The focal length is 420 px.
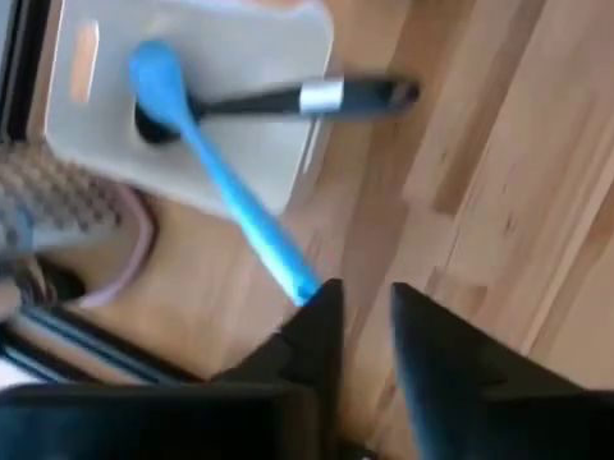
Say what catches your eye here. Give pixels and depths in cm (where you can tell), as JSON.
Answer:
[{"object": "black ladle", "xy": [297, 99], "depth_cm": 24.3}, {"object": "orange sticker", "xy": [82, 64], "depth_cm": 31.7}, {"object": "counter", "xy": [580, 192], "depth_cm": 28.3}, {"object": "blue serving spoon", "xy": [221, 185]}]

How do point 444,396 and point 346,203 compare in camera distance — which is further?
point 346,203

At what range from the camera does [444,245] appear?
315mm

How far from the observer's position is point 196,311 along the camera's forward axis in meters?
0.387

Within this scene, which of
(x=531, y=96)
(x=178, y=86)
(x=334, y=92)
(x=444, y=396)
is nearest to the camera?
(x=444, y=396)

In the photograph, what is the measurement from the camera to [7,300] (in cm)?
29.1

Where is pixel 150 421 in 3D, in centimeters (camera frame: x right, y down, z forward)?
(-1.3, 1.6, 3.6)

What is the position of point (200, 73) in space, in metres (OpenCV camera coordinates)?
(-0.087, -0.128, 0.343)

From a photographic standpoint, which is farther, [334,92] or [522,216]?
[522,216]

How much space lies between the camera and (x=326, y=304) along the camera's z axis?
0.297 feet

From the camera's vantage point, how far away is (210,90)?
0.345m

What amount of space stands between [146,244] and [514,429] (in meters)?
0.381

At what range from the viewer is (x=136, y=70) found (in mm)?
328

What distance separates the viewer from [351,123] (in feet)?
1.065

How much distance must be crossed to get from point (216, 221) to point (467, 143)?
21.7 centimetres

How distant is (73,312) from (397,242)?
0.335 metres

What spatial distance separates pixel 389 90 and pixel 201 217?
0.219m

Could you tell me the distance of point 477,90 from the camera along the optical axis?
0.294m
